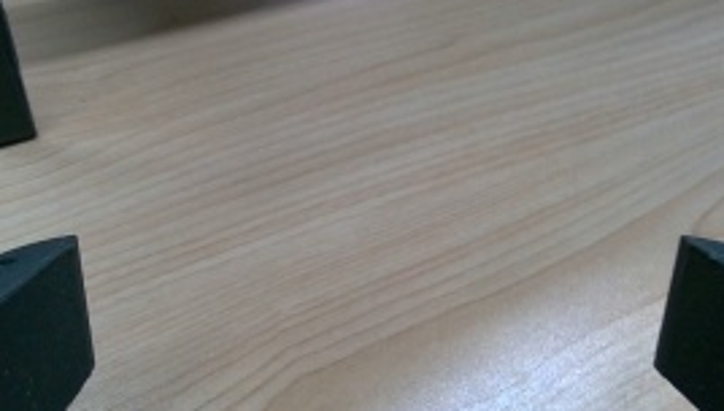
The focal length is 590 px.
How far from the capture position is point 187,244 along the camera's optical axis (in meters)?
0.23

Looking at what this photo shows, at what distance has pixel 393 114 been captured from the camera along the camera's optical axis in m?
0.30

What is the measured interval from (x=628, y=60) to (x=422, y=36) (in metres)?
0.12

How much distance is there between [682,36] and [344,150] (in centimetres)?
22.9

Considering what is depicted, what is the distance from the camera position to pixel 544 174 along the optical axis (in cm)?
26.0

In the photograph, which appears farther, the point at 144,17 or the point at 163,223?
the point at 144,17

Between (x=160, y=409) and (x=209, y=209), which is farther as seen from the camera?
(x=209, y=209)

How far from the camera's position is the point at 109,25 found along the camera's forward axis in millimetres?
395

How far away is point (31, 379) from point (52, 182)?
0.21 metres

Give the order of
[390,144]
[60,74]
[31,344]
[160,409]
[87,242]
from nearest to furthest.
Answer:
[31,344] → [160,409] → [87,242] → [390,144] → [60,74]

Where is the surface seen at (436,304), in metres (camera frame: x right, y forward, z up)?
(0.025, 0.204, -0.034)

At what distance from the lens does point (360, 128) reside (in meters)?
0.29

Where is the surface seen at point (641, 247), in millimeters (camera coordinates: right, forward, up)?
(103, 225, -16)

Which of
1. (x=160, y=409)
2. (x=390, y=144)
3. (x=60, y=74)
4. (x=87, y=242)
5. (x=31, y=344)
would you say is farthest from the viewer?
(x=60, y=74)

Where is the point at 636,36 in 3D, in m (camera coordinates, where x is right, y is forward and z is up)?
(0.162, 0.364, 0.100)

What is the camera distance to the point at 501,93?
0.31 m

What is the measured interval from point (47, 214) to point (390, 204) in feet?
0.48

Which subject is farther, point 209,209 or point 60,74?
point 60,74

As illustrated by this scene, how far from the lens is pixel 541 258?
0.724ft

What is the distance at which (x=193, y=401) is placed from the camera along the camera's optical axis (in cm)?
17.3

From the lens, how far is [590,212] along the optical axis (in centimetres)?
24.0

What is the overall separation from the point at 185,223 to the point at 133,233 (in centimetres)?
2.1

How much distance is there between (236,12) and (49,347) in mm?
369
